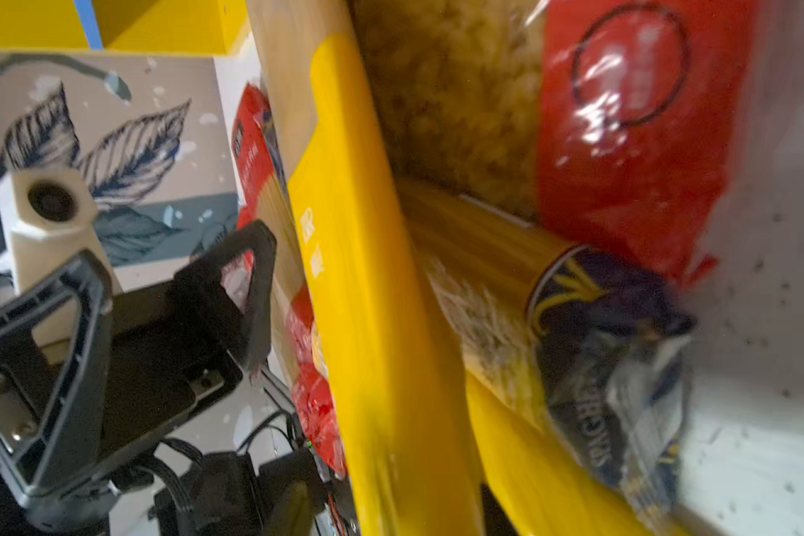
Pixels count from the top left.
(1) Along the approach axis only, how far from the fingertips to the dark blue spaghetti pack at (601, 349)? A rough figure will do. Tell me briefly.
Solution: That'd be 11mm.
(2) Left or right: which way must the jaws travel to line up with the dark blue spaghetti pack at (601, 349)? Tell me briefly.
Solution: My answer: right.
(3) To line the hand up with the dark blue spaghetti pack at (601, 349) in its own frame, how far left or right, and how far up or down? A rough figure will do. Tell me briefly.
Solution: Go 47mm to the right and 31mm up.
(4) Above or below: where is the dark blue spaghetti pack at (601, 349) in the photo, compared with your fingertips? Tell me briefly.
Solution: In the photo, the dark blue spaghetti pack at (601, 349) is above the fingertips.
